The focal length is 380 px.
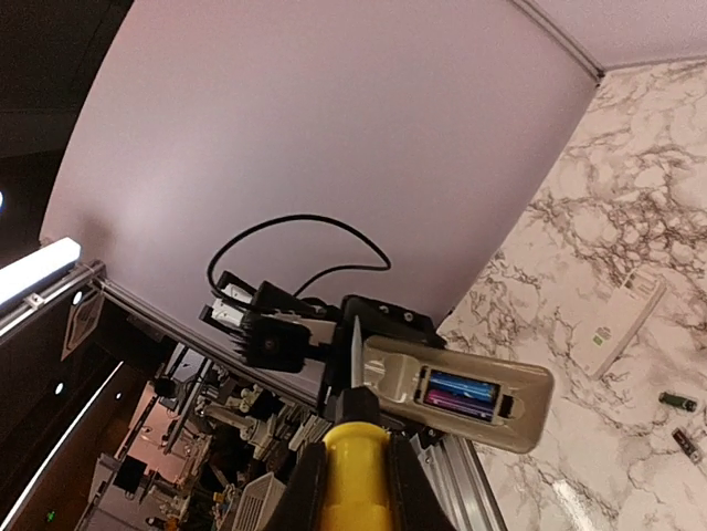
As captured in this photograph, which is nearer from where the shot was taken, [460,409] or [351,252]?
[460,409]

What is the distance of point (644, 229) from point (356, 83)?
0.563 meters

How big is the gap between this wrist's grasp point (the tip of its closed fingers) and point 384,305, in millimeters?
187

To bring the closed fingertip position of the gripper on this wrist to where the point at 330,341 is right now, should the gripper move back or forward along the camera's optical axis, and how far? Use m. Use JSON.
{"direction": "forward", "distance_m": 0.207}

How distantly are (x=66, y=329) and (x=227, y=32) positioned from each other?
14.469ft

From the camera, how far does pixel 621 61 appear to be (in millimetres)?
566

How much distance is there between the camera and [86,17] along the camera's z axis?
2.410 m

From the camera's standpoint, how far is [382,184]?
0.746 m

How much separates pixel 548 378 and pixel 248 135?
2.250 ft

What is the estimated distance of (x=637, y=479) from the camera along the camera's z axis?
0.801ft

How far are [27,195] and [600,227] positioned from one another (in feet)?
14.176

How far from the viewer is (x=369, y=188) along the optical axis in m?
0.748

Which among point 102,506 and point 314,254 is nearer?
point 314,254

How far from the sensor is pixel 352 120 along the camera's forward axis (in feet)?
2.323

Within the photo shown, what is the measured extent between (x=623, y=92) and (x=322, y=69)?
0.584 meters

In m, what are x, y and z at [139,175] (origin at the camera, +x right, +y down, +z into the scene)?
(-0.438, -0.186, 0.720)

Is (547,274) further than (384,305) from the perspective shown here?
Yes

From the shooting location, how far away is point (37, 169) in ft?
9.390

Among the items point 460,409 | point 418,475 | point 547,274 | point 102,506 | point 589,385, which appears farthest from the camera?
point 102,506

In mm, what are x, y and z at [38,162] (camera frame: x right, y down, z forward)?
(-3046, -997, 2841)

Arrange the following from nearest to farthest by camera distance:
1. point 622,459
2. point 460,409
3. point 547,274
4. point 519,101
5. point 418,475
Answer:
1. point 418,475
2. point 460,409
3. point 622,459
4. point 547,274
5. point 519,101

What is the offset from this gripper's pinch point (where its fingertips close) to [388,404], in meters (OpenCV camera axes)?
(0.025, 0.037, 0.133)

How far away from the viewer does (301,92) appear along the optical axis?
2.257 feet

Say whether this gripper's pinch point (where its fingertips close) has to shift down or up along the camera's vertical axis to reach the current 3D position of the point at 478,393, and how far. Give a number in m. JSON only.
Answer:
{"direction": "down", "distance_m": 0.020}

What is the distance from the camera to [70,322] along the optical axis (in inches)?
137.00

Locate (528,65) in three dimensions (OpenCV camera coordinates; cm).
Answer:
(39.4, -42.2, 68.0)

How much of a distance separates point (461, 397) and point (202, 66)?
0.746 m
